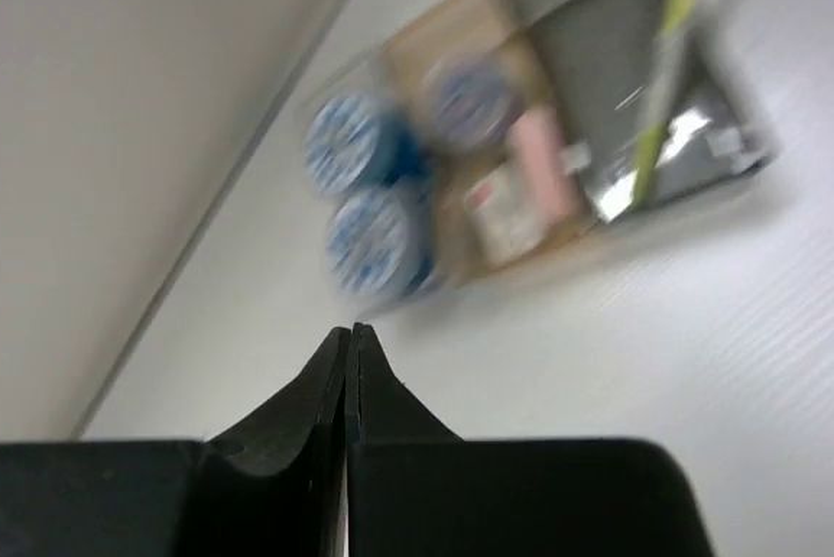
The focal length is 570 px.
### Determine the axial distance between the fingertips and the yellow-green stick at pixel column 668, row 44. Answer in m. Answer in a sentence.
The along-axis distance from the fingertips to the yellow-green stick at pixel column 668, row 44 works out to 0.174 metres.

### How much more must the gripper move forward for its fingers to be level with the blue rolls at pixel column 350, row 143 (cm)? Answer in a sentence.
The forward distance from the fingertips along the gripper's pointing direction to the blue rolls at pixel column 350, row 143 is 19.8 centimetres.

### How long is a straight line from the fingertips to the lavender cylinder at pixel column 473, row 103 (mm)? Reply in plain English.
Straight-line range from the fingertips to the lavender cylinder at pixel column 473, row 103: 221 millimetres.

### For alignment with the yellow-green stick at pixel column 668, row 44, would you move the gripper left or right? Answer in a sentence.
To line up with the yellow-green stick at pixel column 668, row 44, the gripper must shift right.

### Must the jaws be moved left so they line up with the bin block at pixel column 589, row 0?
No.

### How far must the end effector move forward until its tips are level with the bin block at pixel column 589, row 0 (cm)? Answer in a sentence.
Counting only the direction the gripper points, the bin block at pixel column 589, row 0 is ahead of the jaw tips by 25.8 centimetres.

